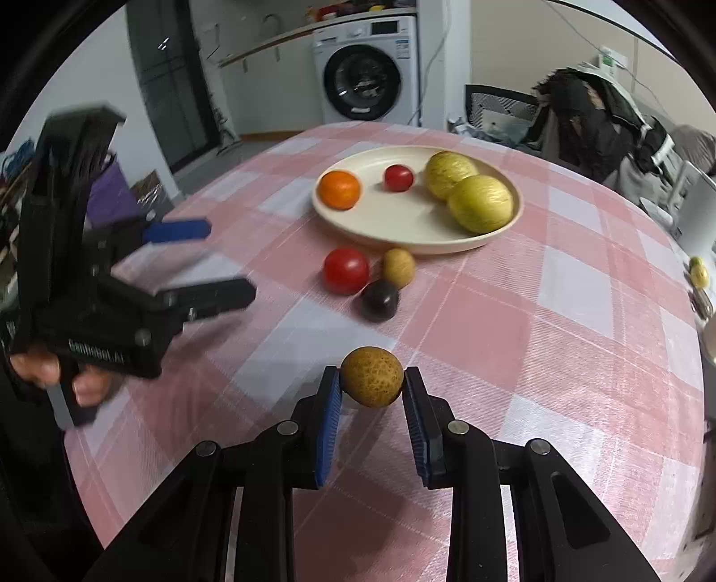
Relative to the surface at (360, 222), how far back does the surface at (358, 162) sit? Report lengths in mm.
49
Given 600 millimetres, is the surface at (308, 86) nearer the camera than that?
No
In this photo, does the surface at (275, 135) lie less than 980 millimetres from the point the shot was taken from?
No
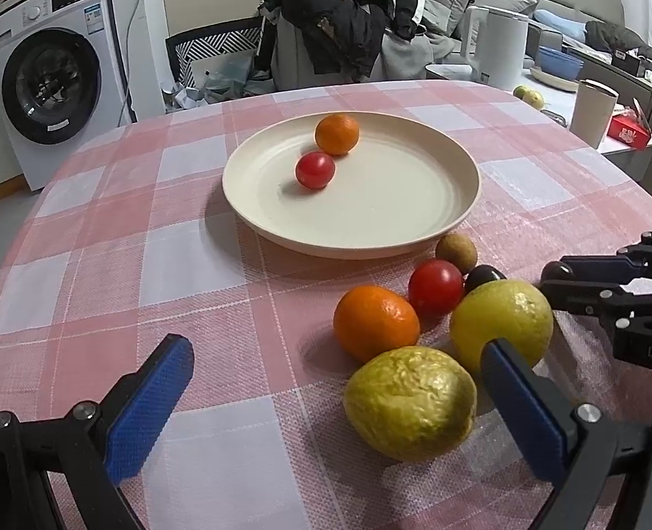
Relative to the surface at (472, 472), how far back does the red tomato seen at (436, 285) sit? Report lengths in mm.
51
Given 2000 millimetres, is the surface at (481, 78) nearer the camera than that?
Yes
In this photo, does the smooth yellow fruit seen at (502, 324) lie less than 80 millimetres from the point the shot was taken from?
No
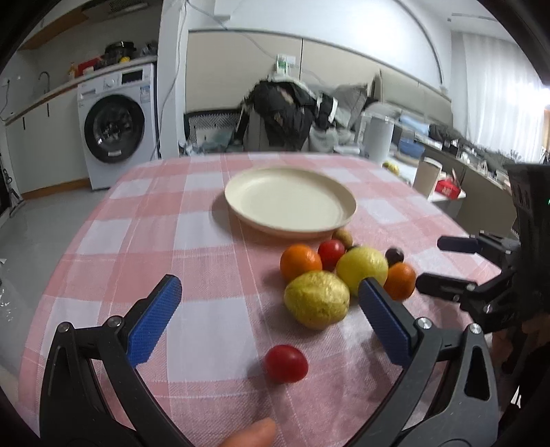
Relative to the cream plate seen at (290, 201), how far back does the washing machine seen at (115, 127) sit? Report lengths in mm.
874
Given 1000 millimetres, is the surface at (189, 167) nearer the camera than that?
Yes
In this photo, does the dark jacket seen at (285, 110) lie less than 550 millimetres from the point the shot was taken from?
No
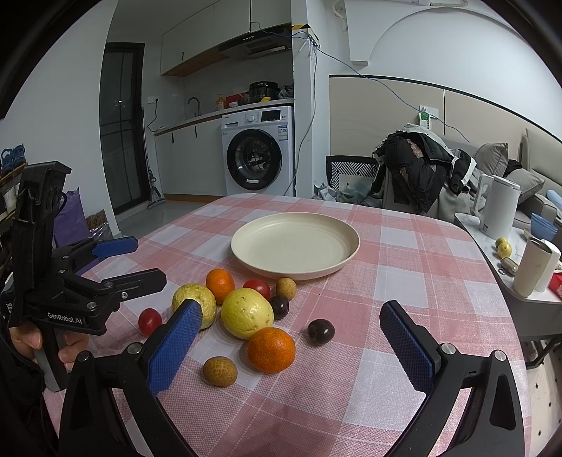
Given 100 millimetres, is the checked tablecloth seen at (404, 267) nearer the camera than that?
No
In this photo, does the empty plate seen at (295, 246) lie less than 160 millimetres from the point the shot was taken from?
No
